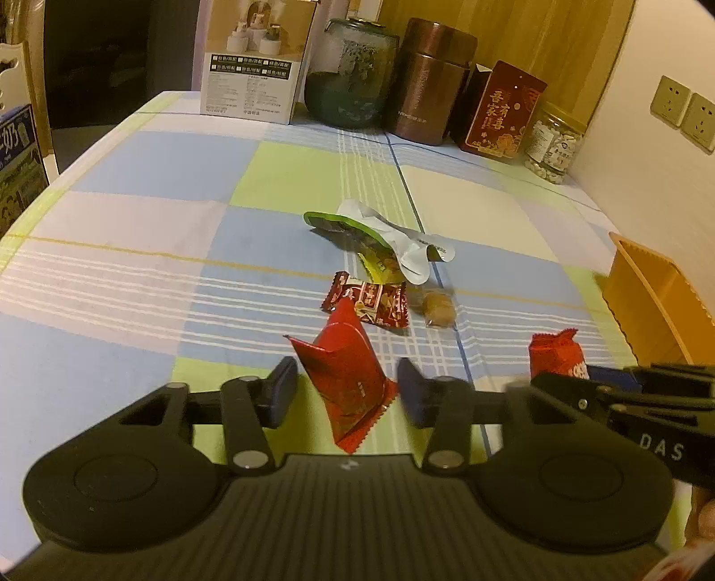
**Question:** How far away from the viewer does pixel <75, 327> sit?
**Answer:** ~15.1 cm.

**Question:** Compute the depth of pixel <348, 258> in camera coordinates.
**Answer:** ~25.0 cm.

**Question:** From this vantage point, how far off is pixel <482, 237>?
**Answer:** ~32.0 cm.

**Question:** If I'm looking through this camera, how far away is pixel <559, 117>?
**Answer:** ~45.5 cm.

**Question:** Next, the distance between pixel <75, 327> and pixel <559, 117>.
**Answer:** ~70.0 cm.

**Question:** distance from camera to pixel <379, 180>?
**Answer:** ~35.7 cm.

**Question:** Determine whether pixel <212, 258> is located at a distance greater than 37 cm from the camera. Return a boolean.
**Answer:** False

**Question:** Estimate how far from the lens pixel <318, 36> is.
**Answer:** ~36.5 cm.

